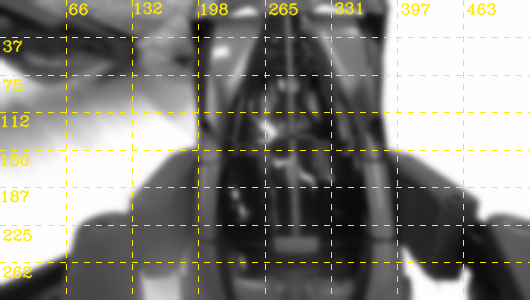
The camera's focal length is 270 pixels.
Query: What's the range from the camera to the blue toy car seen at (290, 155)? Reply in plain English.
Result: Its depth is about 8.1 centimeters.
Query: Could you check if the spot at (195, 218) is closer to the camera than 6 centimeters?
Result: No
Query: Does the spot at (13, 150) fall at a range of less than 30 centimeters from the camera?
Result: Yes
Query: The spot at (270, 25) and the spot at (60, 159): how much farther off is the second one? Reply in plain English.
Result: Depth difference is 11.4 centimeters.
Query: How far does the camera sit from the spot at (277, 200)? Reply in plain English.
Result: Somewhere near 7.9 centimeters.
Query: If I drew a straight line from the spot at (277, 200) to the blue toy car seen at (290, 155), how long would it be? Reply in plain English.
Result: That's roughly 1.4 centimeters.
